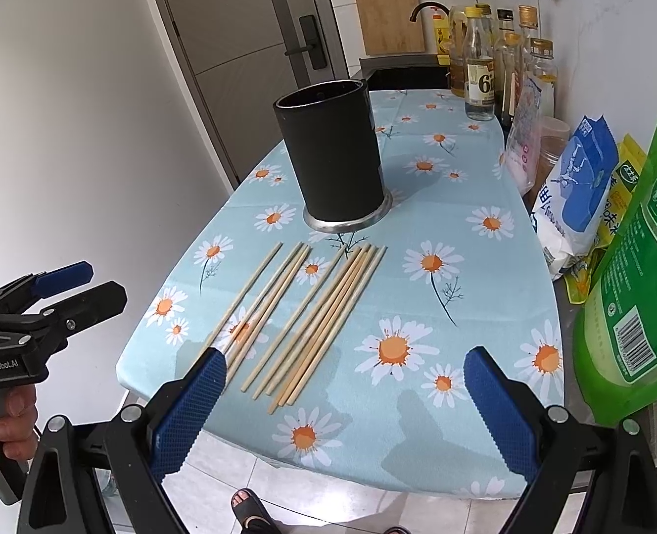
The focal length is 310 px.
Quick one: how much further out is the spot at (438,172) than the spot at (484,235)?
0.106 m.
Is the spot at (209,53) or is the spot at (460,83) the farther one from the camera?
The spot at (209,53).
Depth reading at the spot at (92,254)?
1.088 m.
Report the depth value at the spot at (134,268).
1.328 m.
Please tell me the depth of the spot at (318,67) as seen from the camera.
1.211 m.
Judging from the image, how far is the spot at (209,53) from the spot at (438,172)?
1.540 m.
